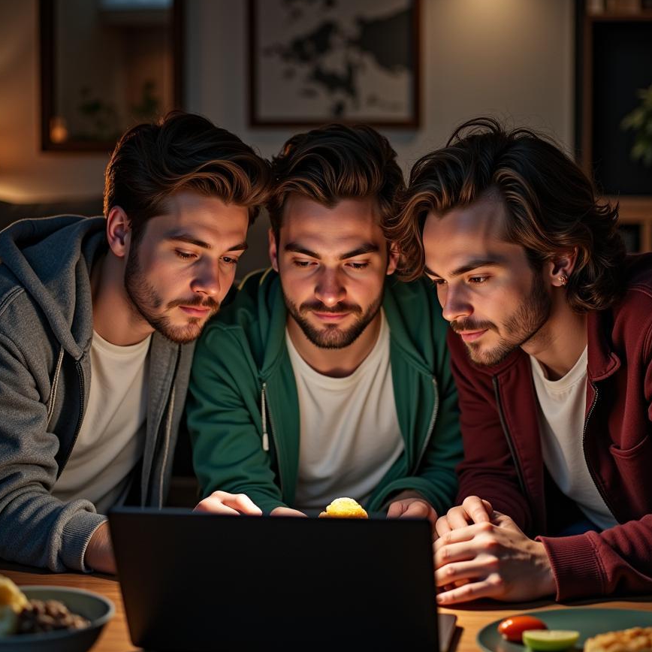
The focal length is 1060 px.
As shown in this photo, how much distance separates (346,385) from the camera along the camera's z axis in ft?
7.04

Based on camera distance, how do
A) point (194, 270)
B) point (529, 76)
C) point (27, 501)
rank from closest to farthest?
1. point (27, 501)
2. point (194, 270)
3. point (529, 76)

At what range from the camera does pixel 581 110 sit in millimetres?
5500

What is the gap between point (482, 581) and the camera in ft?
4.51

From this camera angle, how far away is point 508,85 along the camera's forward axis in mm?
5604

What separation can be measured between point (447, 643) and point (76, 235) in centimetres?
114

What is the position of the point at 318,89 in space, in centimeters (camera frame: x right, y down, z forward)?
(-4, -127, 573)

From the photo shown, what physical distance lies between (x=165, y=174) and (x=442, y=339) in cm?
64

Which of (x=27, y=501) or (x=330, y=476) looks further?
(x=330, y=476)

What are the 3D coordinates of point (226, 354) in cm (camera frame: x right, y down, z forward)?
(-20, 6, 210)

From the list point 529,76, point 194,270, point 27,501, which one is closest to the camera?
point 27,501

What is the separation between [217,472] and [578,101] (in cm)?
409

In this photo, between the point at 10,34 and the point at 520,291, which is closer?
the point at 520,291

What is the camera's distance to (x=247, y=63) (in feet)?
18.8

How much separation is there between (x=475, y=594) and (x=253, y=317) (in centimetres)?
96

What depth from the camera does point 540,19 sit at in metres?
5.56

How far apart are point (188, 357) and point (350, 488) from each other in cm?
43

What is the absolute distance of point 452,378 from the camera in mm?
2157

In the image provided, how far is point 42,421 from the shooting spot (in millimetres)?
1792

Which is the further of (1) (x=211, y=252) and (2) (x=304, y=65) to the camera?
(2) (x=304, y=65)

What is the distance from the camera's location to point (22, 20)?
594 centimetres

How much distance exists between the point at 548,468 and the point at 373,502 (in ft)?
1.14

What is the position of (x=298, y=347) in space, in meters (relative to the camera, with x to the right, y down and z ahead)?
(-0.06, 0.04, 2.17)
